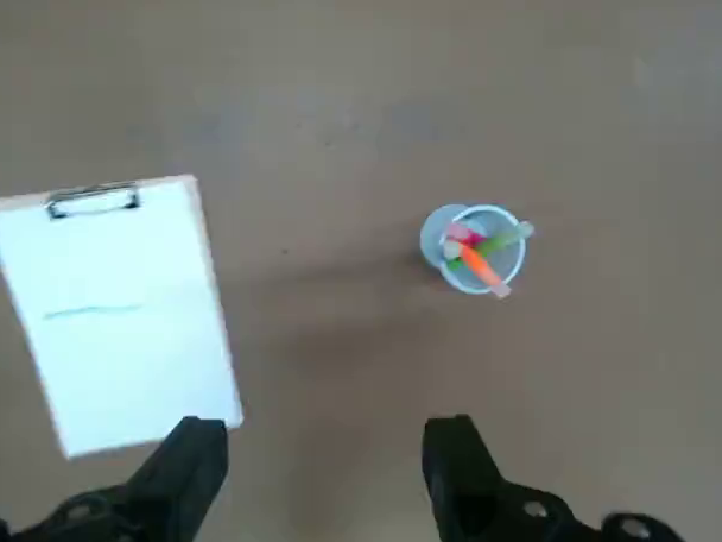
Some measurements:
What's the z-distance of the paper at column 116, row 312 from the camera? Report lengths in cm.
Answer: ~52 centimetres
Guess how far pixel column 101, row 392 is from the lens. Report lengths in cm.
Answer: ~54 centimetres
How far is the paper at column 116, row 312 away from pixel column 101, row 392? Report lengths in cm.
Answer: ~10 centimetres
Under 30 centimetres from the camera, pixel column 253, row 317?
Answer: No
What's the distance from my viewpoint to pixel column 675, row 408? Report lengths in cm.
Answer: ~64 centimetres
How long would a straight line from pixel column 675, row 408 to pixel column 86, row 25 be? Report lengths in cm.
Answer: ~86 centimetres
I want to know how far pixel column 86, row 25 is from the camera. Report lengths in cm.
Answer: ~47 centimetres
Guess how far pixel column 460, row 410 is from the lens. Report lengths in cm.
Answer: ~60 centimetres
